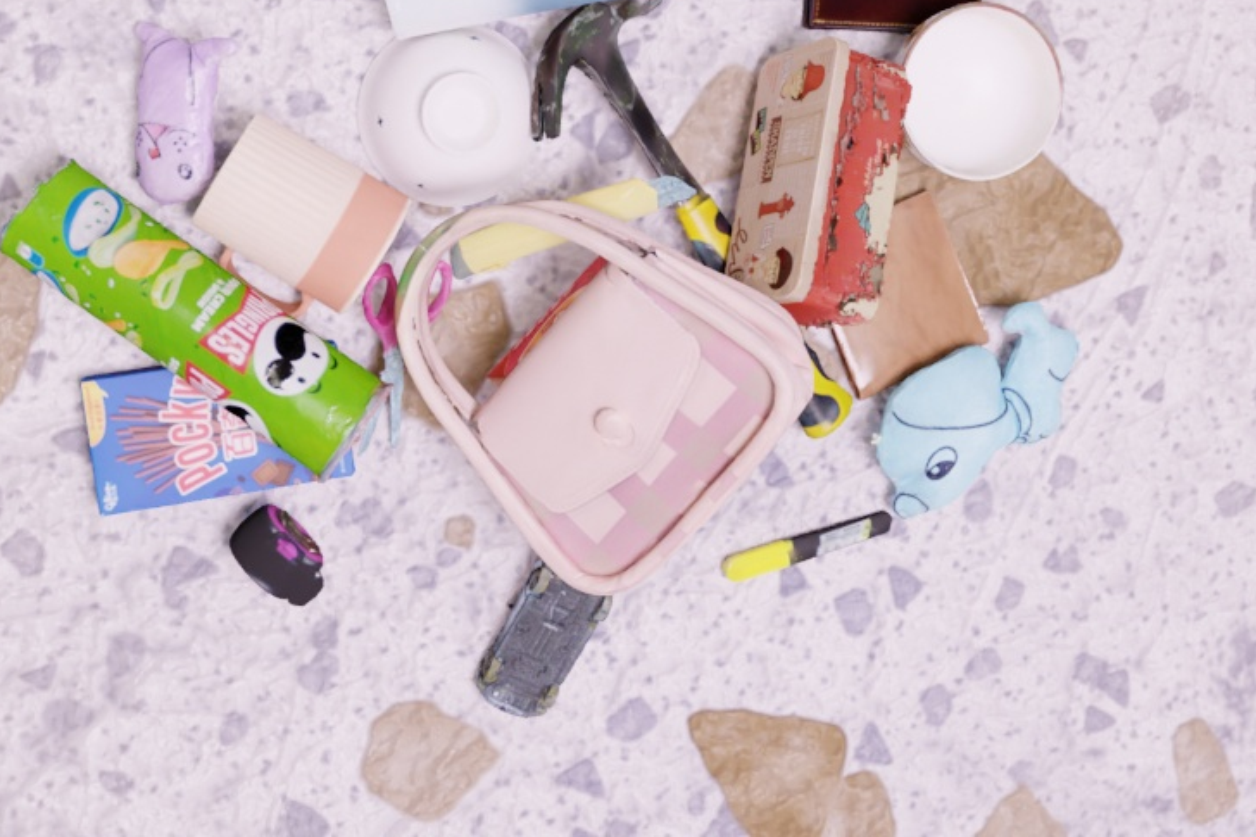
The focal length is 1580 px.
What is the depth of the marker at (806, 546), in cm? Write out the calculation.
Edges: (722, 571), (892, 521)
True span across the view ~ 12.0 cm
Span in the image = sqrt((892 - 722)**2 + (571 - 521)**2) = 177 px
Distance from the camera = focal length * true span / span in the image = 1580 * 12.0 / 177 = 107.1 cm
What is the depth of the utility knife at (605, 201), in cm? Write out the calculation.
Edges: (451, 262), (681, 180)
True span across the view ~ 14.9 cm
Span in the image = sqrt((681 - 451)**2 + (262 - 180)**2) = 244 px
Distance from the camera = focal length * true span / span in the image = 1580 * 14.9 / 244 = 96.5 cm
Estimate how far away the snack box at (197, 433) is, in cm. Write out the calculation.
Edges: (99, 513), (317, 476)
True span across the view ~ 13.6 cm
Span in the image = sqrt((317 - 99)**2 + (513 - 476)**2) = 221 px
Distance from the camera = focal length * true span / span in the image = 1580 * 13.6 / 221 = 97.2 cm
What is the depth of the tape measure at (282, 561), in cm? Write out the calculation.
Edges: (242, 520), (319, 592)
True span across the view ~ 6.5 cm
Span in the image = sqrt((319 - 242)**2 + (592 - 520)**2) = 105 px
Distance from the camera = focal length * true span / span in the image = 1580 * 6.5 / 105 = 97.8 cm
